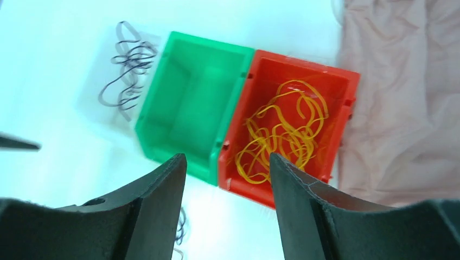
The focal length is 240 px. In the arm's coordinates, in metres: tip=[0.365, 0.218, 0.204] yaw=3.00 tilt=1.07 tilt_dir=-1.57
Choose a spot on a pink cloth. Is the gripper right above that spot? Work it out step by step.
Pink cloth: pixel (400, 166)
Spot straight below the gripper: (259, 163)
Error right in the picture ≈ 0.165 m
Error up in the picture ≈ -0.005 m
Picture right, in the arm's axes = (cos(yaw), sin(yaw)) = (cos(3.00), sin(3.00)) = (-0.990, 0.141)
Picture up, in the arm's axes = (-sin(yaw), cos(yaw)) = (-0.141, -0.990)
Move = error right · picture right + error up · picture up = 0.165 · (-0.990, 0.141) + (-0.005) · (-0.141, -0.990) = (-0.163, 0.028) m
Target = tip + move = (0.365, 0.218) + (-0.163, 0.028) = (0.202, 0.246) m
Length of the move = √((-0.163)² + 0.028²) = 0.165 m
Lined up (within 0.02 m)? 0.165 ≥ 0.02, so no
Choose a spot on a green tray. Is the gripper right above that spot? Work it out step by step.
Green tray: pixel (192, 97)
Spot straight below the gripper: (259, 163)
Error right in the picture ≈ -0.107 m
Error up in the picture ≈ 0.106 m
Picture right, in the arm's axes = (cos(yaw), sin(yaw)) = (cos(3.00), sin(3.00)) = (-0.990, 0.141)
Picture up, in the arm's axes = (-sin(yaw), cos(yaw)) = (-0.141, -0.990)
Move = error right · picture right + error up · picture up = -0.107 · (-0.990, 0.141) + 0.106 · (-0.141, -0.990) = (0.091, -0.120) m
Target = tip + move = (0.365, 0.218) + (0.091, -0.120) = (0.456, 0.098) m
Length of the move = √(0.091² + (-0.120)²) = 0.151 m
Lined up (within 0.02 m)? 0.151 ≥ 0.02, so no
